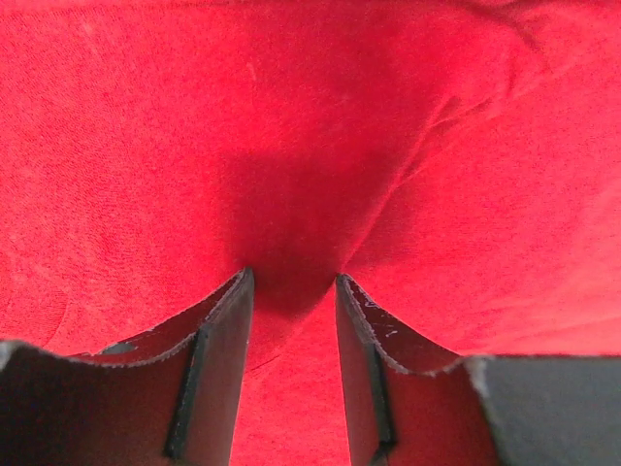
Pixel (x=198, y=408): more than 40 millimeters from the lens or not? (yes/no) yes
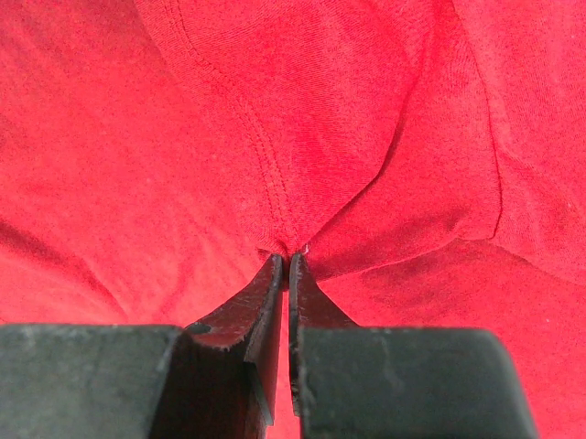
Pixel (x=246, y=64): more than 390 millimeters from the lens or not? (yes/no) no
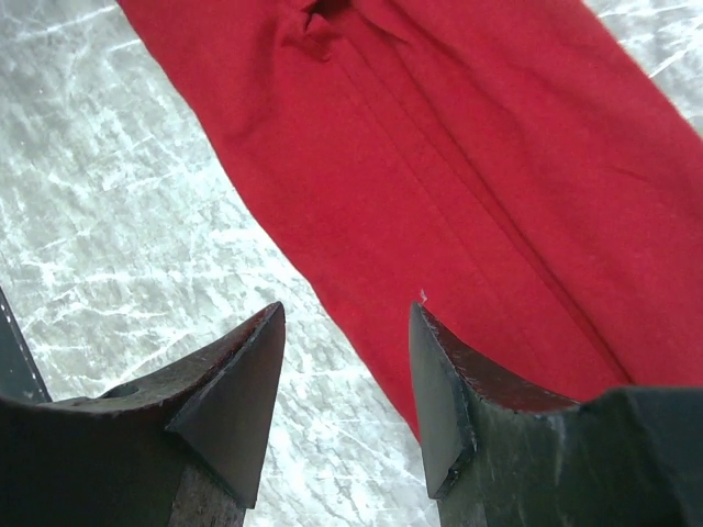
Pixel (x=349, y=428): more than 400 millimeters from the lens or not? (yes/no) no
